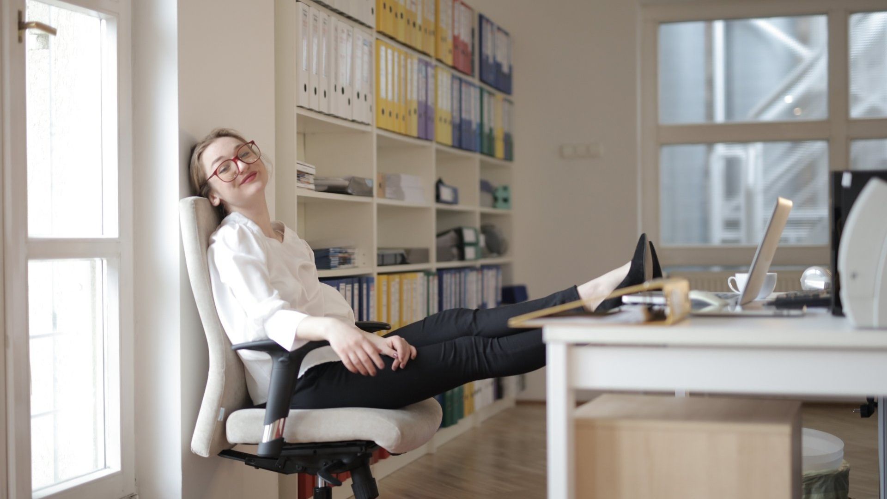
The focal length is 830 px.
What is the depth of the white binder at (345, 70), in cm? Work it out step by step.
Opposite edges: (345, 23), (343, 118)
Actual span ≈ 35.7 cm
Span in the image = sqrt((345 - 343)^2 + (118 - 23)^2) = 95 px
Depth = focal length * actual span / span in the image = 830 * 35.7 / 95 = 311.9 cm
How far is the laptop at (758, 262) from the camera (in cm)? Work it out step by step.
Opposite edges: (779, 197), (779, 316)
Actual span ≈ 27.9 cm
Span in the image = 316 - 197 = 119 px
Depth = focal length * actual span / span in the image = 830 * 27.9 / 119 = 194.6 cm
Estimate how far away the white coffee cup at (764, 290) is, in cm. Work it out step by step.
Opposite edges: (727, 283), (776, 283)
Actual span ≈ 14.0 cm
Span in the image = 776 - 727 = 49 px
Depth = focal length * actual span / span in the image = 830 * 14.0 / 49 = 237.1 cm
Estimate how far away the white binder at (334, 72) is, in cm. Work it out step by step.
Opposite edges: (334, 17), (334, 115)
Actual span ≈ 35.7 cm
Span in the image = 115 - 17 = 98 px
Depth = focal length * actual span / span in the image = 830 * 35.7 / 98 = 302.4 cm
